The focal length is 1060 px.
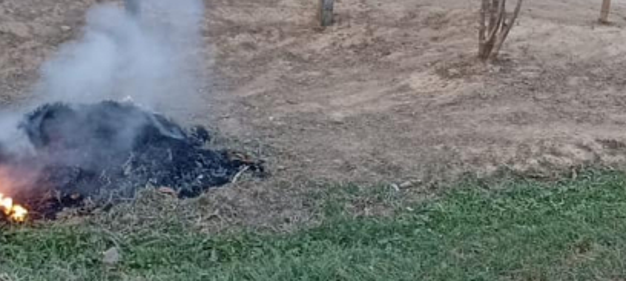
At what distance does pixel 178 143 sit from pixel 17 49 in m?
2.67

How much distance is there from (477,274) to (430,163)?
1.51 m

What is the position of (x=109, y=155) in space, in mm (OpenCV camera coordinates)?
(-999, 72, 5283)

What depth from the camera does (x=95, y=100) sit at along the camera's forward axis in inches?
260

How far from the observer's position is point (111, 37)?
793 cm

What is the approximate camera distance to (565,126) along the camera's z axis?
6.47 m

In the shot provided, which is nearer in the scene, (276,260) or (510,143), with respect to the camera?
(276,260)

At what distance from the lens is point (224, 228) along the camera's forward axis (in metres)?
4.78

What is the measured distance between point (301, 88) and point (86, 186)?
8.93ft

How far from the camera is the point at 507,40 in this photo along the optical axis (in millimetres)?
8220

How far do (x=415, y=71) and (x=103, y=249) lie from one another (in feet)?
12.2

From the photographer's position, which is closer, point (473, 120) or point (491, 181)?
point (491, 181)

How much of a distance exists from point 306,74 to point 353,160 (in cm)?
213

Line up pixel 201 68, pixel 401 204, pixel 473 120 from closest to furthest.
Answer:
pixel 401 204
pixel 473 120
pixel 201 68

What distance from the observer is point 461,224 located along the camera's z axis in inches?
195

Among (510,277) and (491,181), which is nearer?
(510,277)

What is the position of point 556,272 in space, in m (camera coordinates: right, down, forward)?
(1.01, 0.55, 4.44)

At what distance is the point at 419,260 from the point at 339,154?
1560mm

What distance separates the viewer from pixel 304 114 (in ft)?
22.4

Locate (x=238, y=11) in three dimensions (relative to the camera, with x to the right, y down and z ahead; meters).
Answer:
(-0.63, -1.10, 9.00)

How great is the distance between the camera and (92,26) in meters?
8.20

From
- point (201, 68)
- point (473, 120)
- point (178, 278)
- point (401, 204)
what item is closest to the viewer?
point (178, 278)

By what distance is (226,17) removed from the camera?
8855mm
